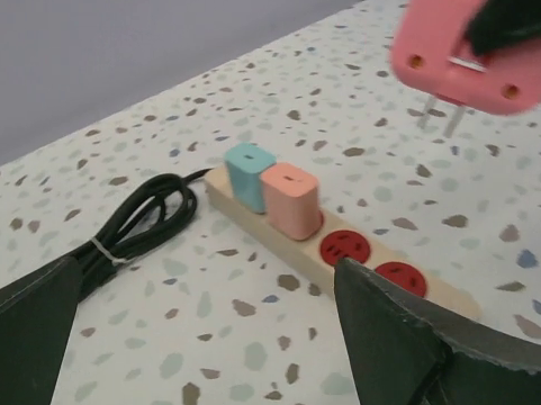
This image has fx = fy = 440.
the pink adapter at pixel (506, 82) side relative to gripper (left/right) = right
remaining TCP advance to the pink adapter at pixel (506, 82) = 7.3 cm
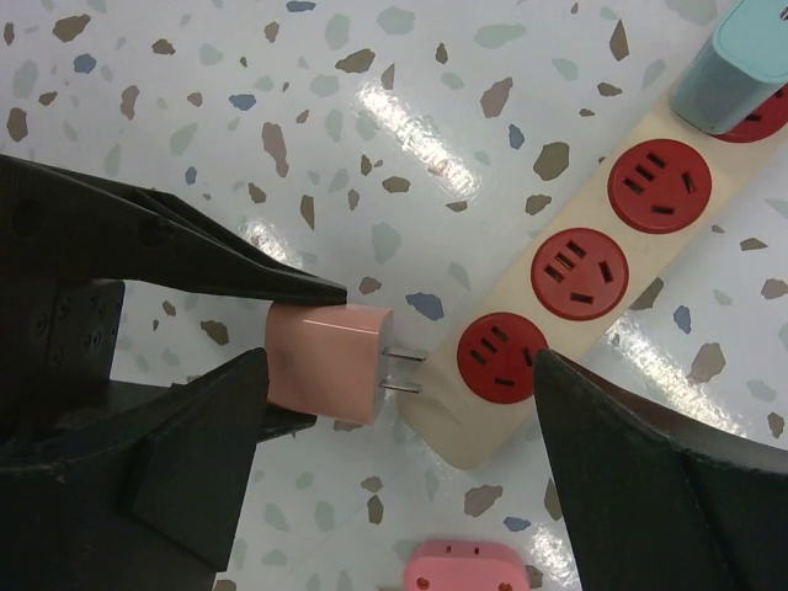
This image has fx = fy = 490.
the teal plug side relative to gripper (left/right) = right
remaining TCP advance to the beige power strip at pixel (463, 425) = 0.7 cm
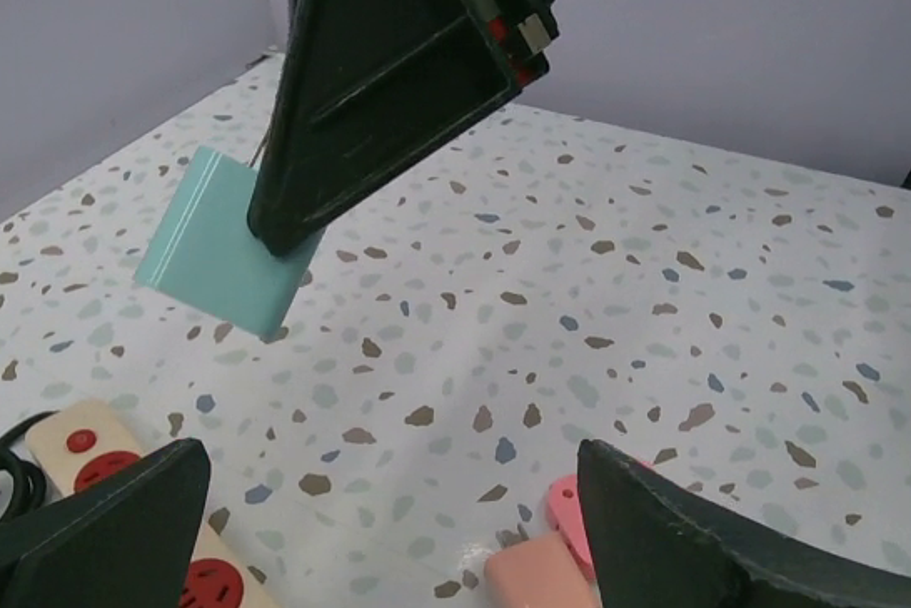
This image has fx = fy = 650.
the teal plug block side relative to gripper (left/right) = left
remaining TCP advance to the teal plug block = 5.6 cm
